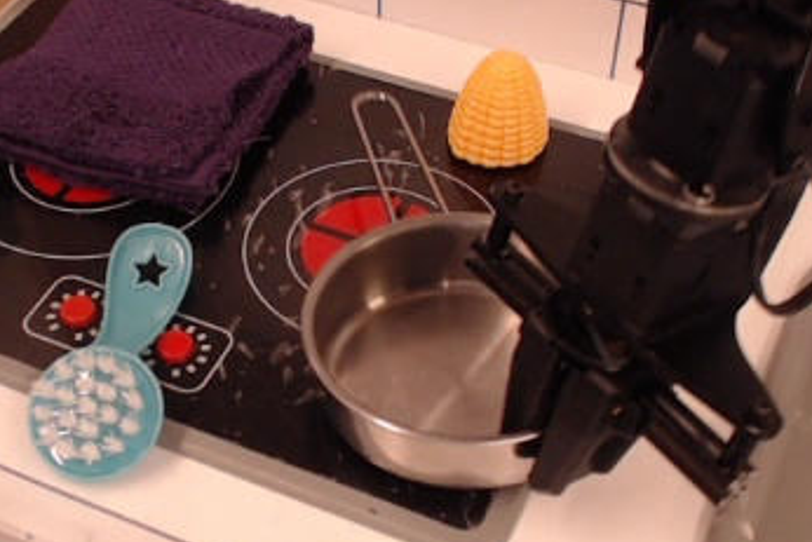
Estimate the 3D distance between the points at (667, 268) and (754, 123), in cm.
4.2
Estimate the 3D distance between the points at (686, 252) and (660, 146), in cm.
2.7
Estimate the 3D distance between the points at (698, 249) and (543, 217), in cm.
5.5
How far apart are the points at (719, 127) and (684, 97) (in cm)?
1.1
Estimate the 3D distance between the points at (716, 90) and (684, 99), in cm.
0.9
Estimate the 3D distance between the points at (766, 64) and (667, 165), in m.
0.035
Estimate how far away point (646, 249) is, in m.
0.345
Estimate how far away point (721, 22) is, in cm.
32.2
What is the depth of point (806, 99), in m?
0.310
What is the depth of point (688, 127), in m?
0.326
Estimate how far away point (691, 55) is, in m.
0.319
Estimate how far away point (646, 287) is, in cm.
34.8
